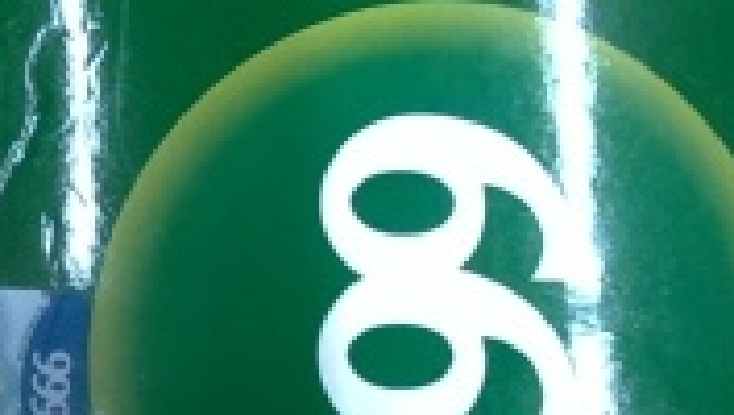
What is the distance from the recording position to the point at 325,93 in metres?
0.07

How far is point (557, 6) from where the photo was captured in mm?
77

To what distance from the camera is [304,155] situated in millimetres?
74

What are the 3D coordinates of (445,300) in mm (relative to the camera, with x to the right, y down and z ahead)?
(6, 8, 74)

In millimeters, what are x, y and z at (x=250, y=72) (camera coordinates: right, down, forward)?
(-10, -11, 74)

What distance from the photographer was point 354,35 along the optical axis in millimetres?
75

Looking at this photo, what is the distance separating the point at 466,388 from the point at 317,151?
0.075 ft

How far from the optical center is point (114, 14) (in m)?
0.07

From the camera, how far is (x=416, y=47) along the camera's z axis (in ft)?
0.25

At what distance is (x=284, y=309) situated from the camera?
7.3cm

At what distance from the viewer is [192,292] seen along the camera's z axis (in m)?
0.07

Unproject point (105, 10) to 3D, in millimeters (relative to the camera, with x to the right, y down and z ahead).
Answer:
(-21, -16, 74)

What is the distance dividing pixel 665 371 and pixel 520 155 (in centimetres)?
2.2

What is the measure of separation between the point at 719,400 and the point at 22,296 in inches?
2.29

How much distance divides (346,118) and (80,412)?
3.2 centimetres

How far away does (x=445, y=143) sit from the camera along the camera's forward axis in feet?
0.25

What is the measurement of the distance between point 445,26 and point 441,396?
0.099 feet
